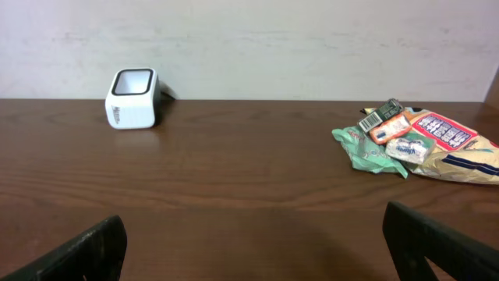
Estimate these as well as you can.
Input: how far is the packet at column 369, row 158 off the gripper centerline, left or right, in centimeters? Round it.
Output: 18 centimeters to the right.
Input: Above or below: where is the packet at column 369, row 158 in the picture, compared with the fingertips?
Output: Above.
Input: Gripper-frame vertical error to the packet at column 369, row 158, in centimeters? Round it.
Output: 11 centimeters down.
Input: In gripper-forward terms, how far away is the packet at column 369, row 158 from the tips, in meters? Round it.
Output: 0.25 meters.
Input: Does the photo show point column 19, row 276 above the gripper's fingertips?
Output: No.
